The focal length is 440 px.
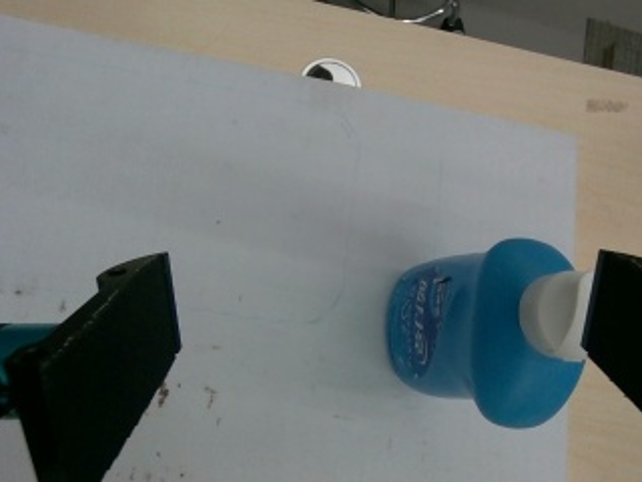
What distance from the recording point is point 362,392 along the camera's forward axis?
1.070ft

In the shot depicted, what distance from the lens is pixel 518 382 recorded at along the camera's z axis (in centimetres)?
17.5

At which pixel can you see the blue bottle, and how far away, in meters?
(468, 332), 0.191 meters

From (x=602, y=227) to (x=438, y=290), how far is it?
0.26m

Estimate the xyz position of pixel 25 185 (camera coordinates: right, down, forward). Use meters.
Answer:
(-0.220, -0.041, 0.328)

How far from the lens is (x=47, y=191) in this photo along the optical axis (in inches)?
12.94

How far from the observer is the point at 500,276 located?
0.18 m

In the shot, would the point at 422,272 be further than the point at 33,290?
No

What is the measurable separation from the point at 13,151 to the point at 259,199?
18.7cm

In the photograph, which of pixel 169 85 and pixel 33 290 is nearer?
pixel 33 290

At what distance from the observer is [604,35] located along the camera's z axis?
3.894 ft

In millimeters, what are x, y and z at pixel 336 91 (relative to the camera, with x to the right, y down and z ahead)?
(13, -127, 368)

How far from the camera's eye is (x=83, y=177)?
333mm

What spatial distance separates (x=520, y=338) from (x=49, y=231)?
32.1 centimetres

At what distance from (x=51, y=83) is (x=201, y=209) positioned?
15.6 centimetres

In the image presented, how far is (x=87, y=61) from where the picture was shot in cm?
35.1

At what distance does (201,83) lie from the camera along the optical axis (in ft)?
1.17

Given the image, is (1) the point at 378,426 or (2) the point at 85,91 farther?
(2) the point at 85,91
